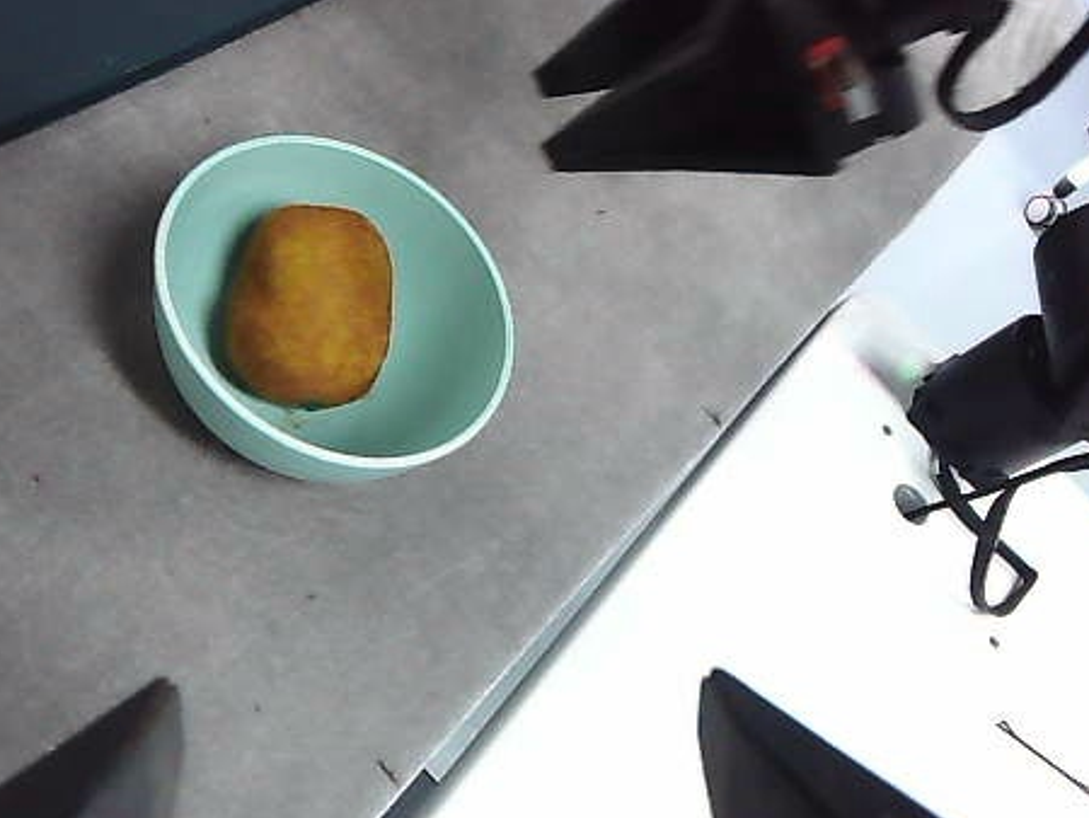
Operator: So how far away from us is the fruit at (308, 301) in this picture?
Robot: 35.2cm
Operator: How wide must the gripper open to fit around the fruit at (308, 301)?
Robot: 5.5cm
